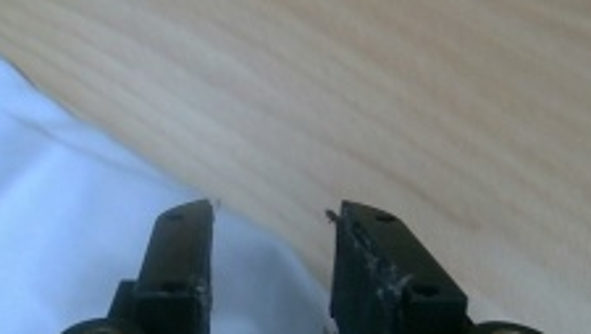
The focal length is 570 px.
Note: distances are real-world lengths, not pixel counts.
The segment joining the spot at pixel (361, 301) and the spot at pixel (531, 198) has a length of 103 mm.
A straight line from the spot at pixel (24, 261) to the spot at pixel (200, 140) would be 61 mm long.
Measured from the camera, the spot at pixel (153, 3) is 190 mm away.
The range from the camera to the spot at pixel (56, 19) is 183 mm.
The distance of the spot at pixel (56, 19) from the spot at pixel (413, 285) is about 155 mm.
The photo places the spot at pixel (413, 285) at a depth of 79 mm.
